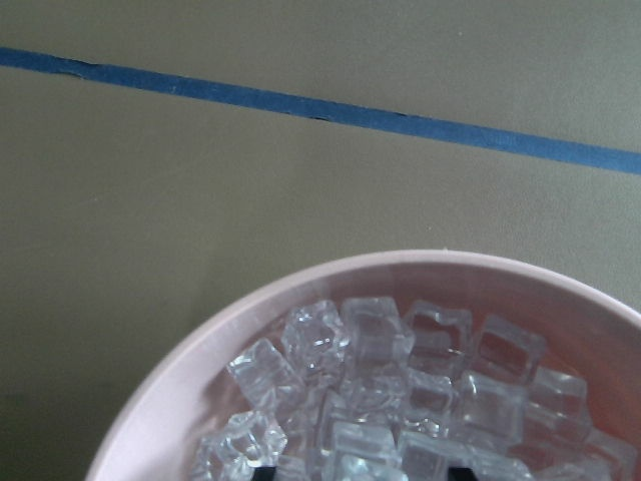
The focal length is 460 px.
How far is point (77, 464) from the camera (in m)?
0.229
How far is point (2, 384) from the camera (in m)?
0.235
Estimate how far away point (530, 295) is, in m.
0.140
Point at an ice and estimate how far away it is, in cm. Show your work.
Pixel: (508, 351)
Opposite edges: (494, 378), (518, 326)
Size in pixels = √((518 - 494)² + (378 - 326)²) = 57 px
Physical size ≈ 2.1 cm
Distance = focal length · physical size / size in pixels = 460 · 2.1 / 57 = 16.9 cm
